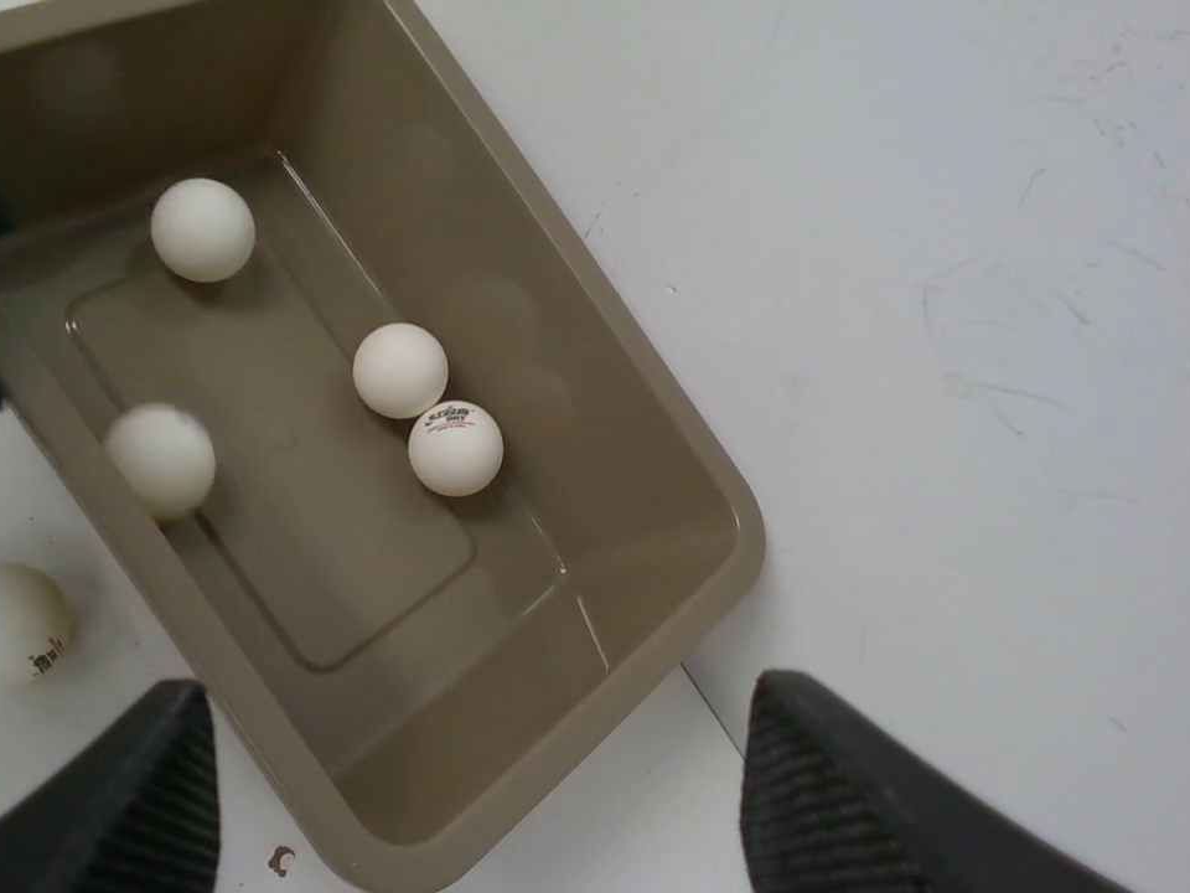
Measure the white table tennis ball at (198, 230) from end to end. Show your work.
True size ≈ 4.0 cm
Edge pixels: (150, 230), (254, 230)
Apparent size = 254 - 150 = 104 px
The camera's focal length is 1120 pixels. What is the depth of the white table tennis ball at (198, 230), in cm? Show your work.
Distance = focal length · true size / apparent size = 1120 · 4.0 / 104 = 43.1 cm
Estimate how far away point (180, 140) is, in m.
0.463
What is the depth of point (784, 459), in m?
0.441
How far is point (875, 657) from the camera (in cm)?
45.3
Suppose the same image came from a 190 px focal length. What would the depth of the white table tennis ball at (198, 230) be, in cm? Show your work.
Distance = focal length · true size / apparent size = 190 · 4.0 / 104 = 7.3 cm
